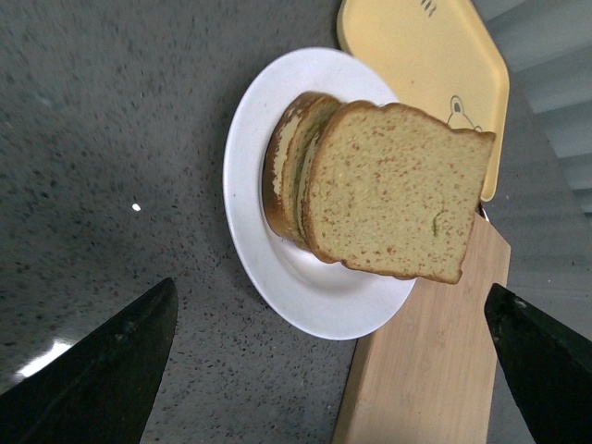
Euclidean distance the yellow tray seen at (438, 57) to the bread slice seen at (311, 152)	29.9 cm
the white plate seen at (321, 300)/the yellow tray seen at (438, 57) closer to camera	The white plate
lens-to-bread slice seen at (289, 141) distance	22.2 cm
